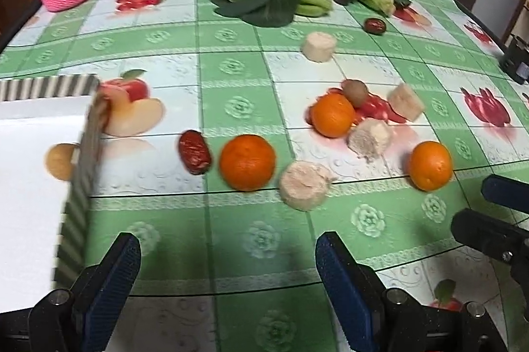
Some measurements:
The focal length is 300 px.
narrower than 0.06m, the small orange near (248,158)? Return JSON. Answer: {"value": true}
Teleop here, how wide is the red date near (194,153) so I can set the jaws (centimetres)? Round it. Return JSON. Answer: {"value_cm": 2}
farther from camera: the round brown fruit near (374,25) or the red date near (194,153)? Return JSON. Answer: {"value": "round brown fruit"}
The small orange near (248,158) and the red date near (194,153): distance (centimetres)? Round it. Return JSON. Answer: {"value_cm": 3}
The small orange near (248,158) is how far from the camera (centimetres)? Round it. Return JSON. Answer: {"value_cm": 16}
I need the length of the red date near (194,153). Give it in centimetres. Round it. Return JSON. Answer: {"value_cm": 3}
